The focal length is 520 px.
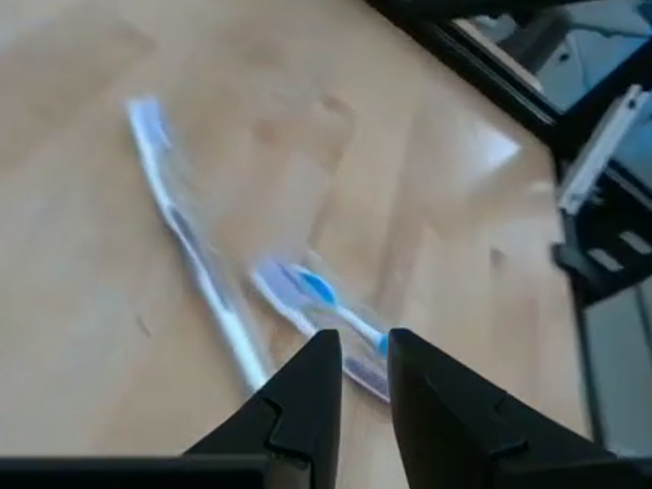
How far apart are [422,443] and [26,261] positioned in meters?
0.18

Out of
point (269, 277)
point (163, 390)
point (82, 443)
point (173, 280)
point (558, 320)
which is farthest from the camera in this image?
point (558, 320)

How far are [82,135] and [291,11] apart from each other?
0.829ft

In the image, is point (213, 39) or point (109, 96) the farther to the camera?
point (213, 39)

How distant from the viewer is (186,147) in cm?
28.7

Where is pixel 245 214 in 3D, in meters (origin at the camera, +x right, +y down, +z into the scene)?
(-0.044, -0.016, 0.284)

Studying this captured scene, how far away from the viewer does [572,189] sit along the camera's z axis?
1.727ft

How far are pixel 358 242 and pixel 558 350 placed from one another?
178 millimetres

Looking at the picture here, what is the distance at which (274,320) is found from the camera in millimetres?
254

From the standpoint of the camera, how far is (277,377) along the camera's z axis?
0.265ft

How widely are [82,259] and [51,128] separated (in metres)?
0.07

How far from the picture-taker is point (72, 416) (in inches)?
7.16

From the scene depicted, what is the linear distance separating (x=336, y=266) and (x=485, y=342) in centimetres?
11.6

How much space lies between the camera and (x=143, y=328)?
0.706 feet

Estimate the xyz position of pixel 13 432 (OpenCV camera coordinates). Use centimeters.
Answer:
(-10.5, 6.3, 16.9)

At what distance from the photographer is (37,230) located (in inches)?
8.38

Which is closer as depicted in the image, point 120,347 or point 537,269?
point 120,347

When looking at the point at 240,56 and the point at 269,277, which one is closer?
the point at 269,277

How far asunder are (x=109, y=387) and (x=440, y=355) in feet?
0.49

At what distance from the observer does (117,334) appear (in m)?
0.21

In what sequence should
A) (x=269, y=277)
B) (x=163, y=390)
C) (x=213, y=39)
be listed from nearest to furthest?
1. (x=163, y=390)
2. (x=269, y=277)
3. (x=213, y=39)

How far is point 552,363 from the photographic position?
36.4 cm

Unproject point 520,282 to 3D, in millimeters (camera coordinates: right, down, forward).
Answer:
(150, 29, 403)
